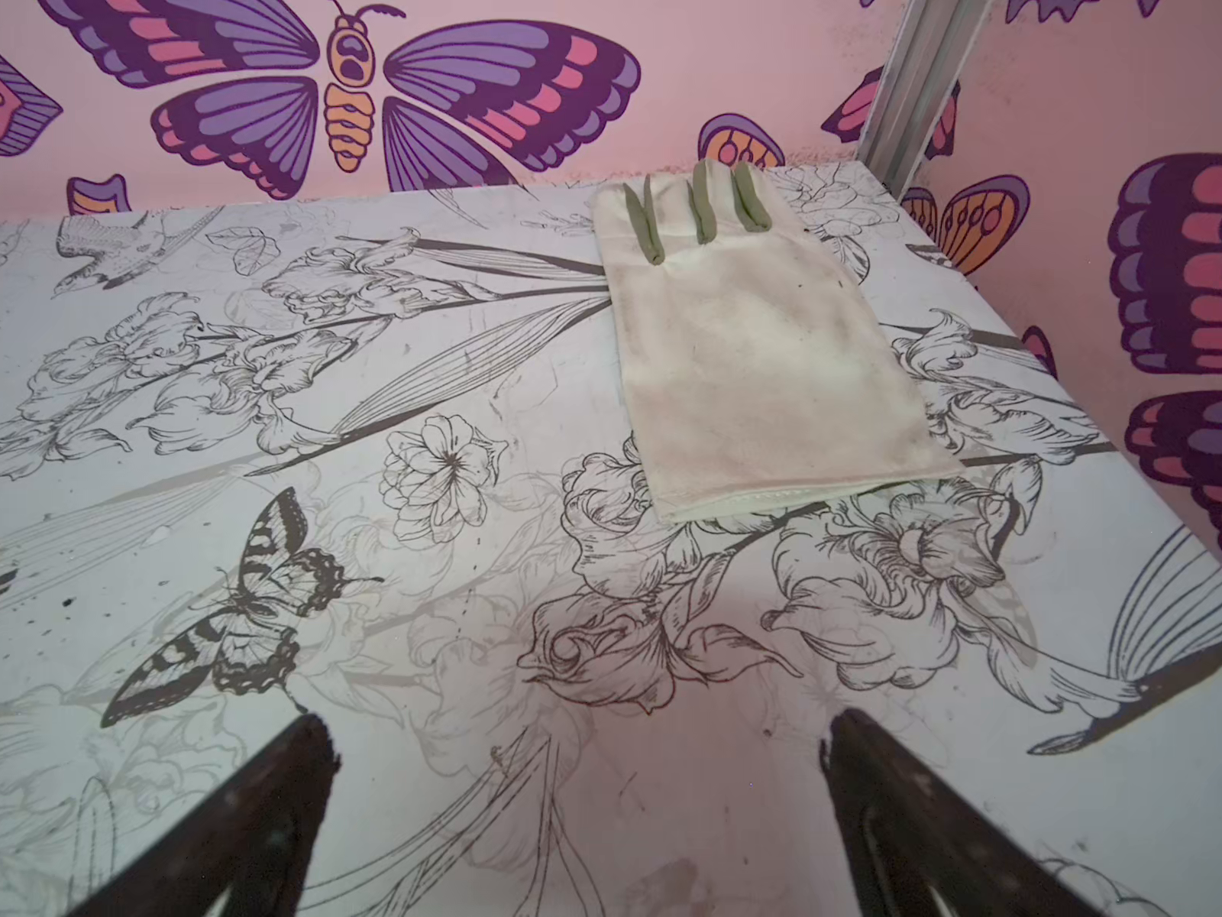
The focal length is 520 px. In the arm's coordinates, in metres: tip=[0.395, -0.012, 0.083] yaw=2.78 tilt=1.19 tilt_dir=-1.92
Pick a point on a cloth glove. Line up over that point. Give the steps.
Cloth glove: pixel (775, 406)
Where the gripper would land: (588, 818)
Gap right in the picture ≈ 0.087 m
Gap up in the picture ≈ 0.148 m
Picture right, in the arm's axes = (cos(yaw), sin(yaw)) = (cos(2.78), sin(2.78)) = (-0.935, 0.354)
Picture up, in the arm's axes = (-sin(yaw), cos(yaw)) = (-0.354, -0.935)
Move = gap right × picture right + gap up × picture up = 0.087 × (-0.935, 0.354) + 0.148 × (-0.354, -0.935) = (-0.134, -0.108) m
Goal = tip + move = (0.395, -0.012) + (-0.134, -0.108) = (0.261, -0.120) m
Distance to move = √((-0.134)² + (-0.108)²) = 0.172 m
Already lined up (within 0.02 m)? 0.172 ≥ 0.02, so no
